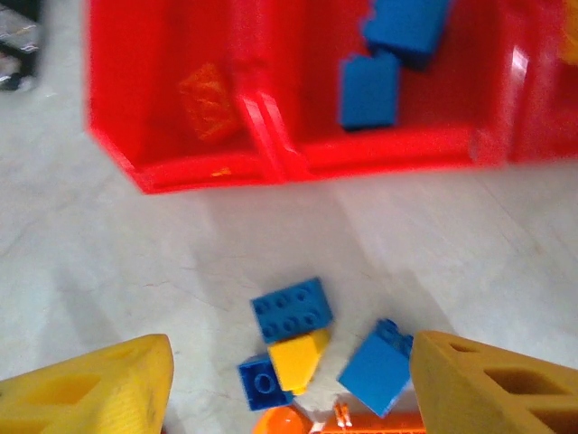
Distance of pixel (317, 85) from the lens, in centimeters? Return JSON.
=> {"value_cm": 24.5}
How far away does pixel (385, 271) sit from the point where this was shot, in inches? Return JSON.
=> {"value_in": 9.1}
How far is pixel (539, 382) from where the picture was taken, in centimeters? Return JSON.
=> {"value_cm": 6.7}
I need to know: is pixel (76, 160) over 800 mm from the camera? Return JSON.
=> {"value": false}
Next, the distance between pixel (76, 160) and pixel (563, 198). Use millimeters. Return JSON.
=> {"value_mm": 389}
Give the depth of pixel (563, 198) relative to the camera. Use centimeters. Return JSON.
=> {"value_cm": 19.6}
